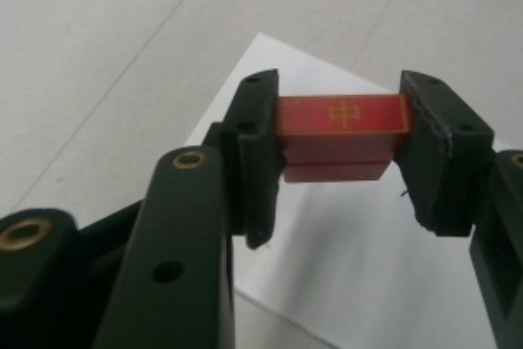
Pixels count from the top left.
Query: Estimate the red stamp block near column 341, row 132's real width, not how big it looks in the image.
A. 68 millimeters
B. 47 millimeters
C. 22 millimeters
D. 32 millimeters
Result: D. 32 millimeters
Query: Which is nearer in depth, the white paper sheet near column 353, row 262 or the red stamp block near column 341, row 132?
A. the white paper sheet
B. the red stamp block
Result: B. the red stamp block
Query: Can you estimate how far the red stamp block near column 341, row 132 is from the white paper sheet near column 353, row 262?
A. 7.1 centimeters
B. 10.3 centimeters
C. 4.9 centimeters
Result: A. 7.1 centimeters
